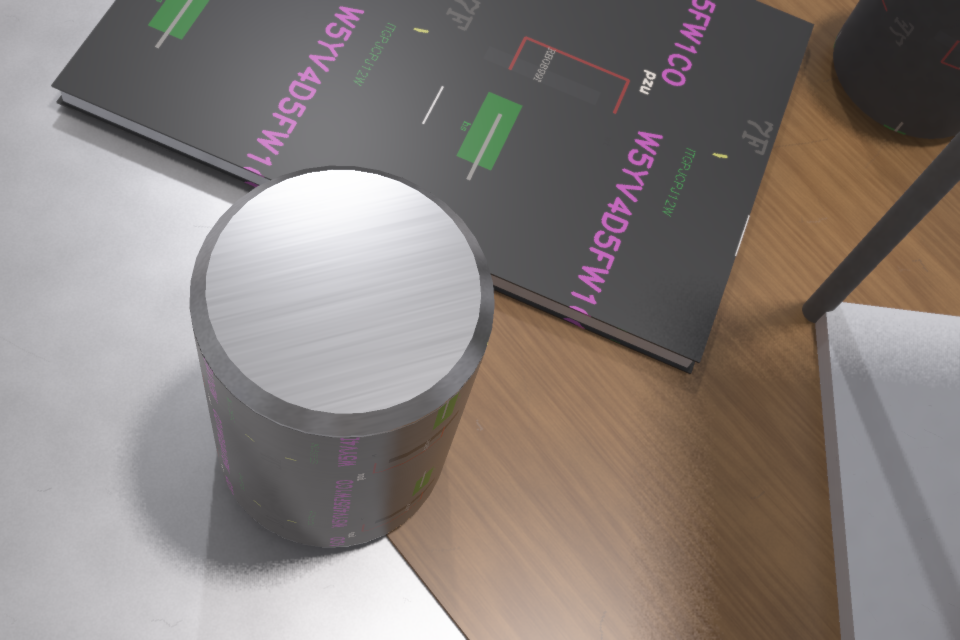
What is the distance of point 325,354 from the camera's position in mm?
262

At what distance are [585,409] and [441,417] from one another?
120 millimetres

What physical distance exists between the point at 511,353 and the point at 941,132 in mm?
204

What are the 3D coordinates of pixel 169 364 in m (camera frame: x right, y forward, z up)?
(-0.104, 0.374, -0.015)

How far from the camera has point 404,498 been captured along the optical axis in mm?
325

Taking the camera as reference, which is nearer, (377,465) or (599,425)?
(377,465)

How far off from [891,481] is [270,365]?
22.8cm

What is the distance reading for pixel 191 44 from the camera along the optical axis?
0.415 m

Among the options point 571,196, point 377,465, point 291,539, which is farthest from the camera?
point 571,196

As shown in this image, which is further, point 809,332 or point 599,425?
point 809,332

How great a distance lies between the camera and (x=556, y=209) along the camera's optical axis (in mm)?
407

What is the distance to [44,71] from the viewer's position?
41.6 centimetres

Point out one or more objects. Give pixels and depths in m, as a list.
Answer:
- book (493, 120): 0.420 m

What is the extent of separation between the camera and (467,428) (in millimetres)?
377

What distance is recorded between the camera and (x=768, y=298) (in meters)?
0.416

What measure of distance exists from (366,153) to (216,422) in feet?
0.461

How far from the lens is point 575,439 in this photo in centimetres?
38.1

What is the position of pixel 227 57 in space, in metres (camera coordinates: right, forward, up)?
(-0.094, 0.415, 0.097)
